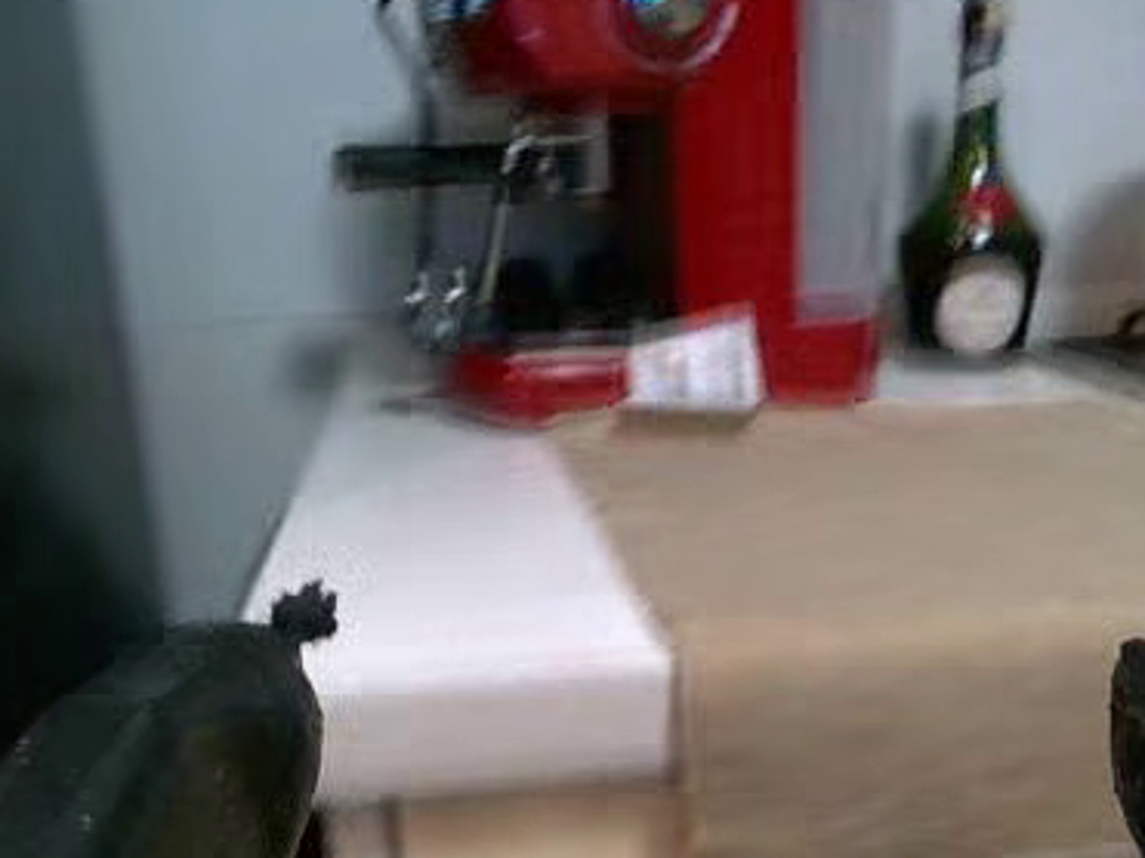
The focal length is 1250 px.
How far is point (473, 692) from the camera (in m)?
0.373
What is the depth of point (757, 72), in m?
0.668
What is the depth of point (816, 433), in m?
0.670
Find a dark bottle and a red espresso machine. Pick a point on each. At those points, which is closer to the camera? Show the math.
Dark bottle: at (967, 251), depth: about 82.9 cm
Red espresso machine: at (686, 50), depth: about 65.8 cm
Depths: 65.8 < 82.9
Closer to the camera: red espresso machine
